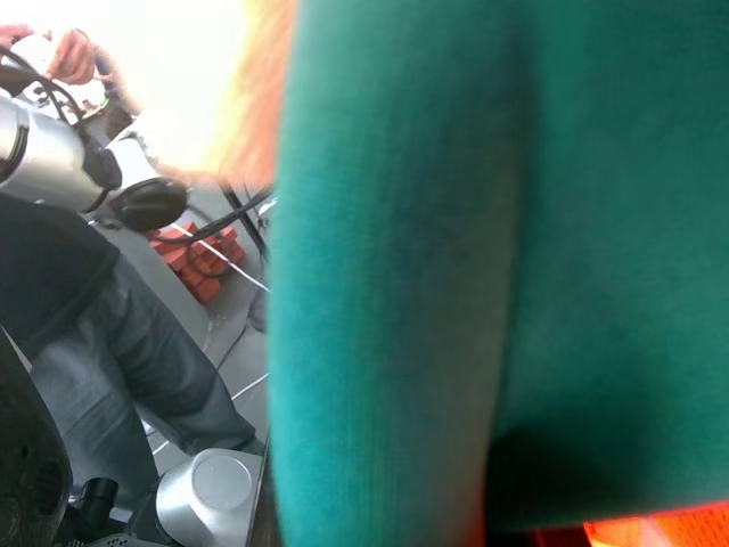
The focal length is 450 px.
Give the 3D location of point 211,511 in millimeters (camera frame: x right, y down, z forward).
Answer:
(-127, 206, 385)

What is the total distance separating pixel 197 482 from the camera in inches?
15.66

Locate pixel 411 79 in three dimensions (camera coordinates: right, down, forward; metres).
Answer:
(0.006, -0.021, 0.049)

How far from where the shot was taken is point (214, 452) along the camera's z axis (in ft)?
1.408

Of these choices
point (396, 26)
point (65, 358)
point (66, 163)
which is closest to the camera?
point (396, 26)

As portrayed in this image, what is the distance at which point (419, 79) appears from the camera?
0.049 metres

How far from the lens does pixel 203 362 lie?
0.840 meters

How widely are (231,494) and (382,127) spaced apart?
0.432m

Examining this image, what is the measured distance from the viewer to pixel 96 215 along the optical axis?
1.188 ft

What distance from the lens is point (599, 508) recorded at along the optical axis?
0.061 metres

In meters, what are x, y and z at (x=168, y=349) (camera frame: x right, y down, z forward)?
(-0.327, 0.131, 0.770)

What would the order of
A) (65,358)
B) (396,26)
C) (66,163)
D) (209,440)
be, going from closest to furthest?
(396,26) < (66,163) < (65,358) < (209,440)

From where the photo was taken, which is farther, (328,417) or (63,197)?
(63,197)

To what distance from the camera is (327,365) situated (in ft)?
0.175

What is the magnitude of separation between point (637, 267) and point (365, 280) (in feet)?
0.113

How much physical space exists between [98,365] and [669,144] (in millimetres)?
732

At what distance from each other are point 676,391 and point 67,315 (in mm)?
718

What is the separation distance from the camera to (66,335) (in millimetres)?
620

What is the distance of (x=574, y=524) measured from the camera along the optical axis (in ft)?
0.202

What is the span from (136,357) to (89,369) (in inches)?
3.58

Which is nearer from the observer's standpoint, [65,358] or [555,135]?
[555,135]

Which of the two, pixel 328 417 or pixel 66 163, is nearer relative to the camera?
pixel 328 417

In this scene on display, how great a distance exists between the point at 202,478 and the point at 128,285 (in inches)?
15.80
